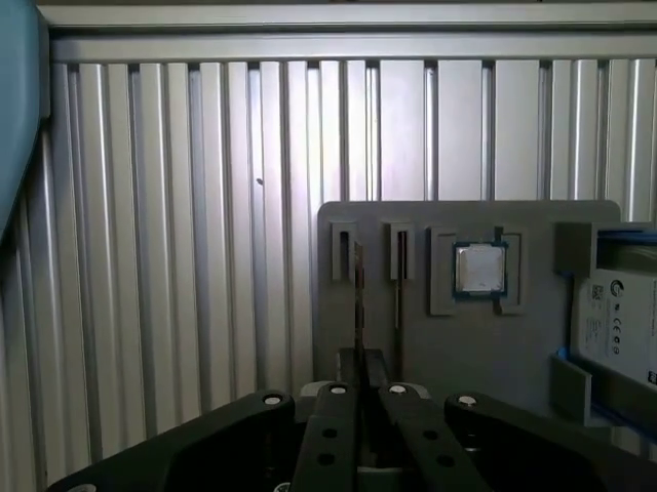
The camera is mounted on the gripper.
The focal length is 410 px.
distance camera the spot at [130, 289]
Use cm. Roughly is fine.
around 28cm
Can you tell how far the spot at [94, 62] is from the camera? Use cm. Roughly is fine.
around 27cm
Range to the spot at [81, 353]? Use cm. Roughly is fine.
around 28cm
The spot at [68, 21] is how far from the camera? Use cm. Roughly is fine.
around 26cm
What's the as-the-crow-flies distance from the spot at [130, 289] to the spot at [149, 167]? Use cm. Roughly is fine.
around 8cm
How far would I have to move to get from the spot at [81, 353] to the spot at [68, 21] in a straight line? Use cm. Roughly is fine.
around 22cm
